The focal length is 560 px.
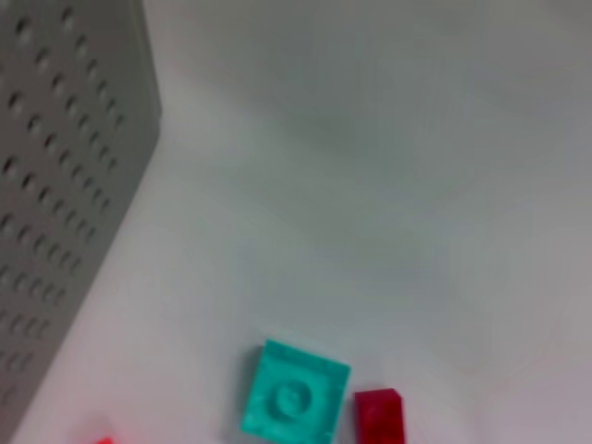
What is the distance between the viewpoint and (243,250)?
0.696ft

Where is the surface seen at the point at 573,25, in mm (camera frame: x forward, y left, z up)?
(247, -123, 87)

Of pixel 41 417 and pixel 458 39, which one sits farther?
pixel 458 39

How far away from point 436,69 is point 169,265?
135 millimetres

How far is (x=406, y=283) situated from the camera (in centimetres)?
21.5

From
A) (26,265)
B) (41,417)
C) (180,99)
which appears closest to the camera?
(26,265)

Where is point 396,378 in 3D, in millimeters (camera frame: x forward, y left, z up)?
(207, -39, -56)

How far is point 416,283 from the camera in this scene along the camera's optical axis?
8.48 inches

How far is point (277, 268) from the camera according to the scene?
0.212 metres

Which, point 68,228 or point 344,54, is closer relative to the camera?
point 68,228

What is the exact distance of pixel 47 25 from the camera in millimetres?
108

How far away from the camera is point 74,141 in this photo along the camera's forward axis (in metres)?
0.138

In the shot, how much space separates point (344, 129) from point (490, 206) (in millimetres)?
65

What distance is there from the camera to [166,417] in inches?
7.79

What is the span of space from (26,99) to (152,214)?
103 mm

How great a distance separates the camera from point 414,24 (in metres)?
0.240

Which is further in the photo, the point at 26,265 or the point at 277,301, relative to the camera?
the point at 277,301

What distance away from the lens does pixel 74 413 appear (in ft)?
0.642

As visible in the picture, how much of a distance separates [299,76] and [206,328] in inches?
4.21

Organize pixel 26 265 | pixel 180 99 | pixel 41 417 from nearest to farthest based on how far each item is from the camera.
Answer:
pixel 26 265 < pixel 41 417 < pixel 180 99

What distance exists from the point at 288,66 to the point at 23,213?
0.134 metres

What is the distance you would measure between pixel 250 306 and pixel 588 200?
5.60 inches

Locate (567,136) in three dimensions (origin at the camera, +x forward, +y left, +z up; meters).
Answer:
(0.234, -0.114, 0.037)
